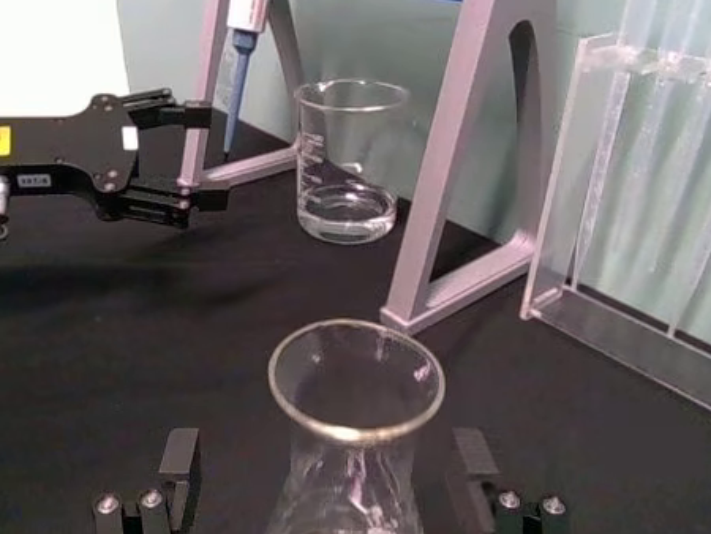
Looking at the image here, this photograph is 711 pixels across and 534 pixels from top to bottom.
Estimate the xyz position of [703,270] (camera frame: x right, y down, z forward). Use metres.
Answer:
(0.220, 0.002, 0.415)

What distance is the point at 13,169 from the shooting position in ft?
1.074

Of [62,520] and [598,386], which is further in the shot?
[598,386]

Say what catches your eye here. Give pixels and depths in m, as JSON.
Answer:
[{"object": "flask", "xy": [356, 391], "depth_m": 0.190}]

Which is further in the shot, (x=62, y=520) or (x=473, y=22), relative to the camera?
(x=473, y=22)

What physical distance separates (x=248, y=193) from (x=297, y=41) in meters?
0.156

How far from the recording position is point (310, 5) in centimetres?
61.4

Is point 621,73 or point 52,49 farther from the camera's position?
point 52,49

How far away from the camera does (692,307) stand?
429 mm

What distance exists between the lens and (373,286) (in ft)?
1.534

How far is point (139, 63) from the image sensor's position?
97.3 centimetres

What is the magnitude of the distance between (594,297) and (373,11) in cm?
30.9

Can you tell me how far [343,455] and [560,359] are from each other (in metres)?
0.283

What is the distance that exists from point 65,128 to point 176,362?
0.512 feet

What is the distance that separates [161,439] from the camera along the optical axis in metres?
0.327

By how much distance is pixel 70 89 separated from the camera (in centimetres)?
97.5

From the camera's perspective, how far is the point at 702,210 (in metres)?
0.401

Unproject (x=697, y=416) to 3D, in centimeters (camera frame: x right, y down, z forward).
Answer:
(19.1, 8.4, 36.9)
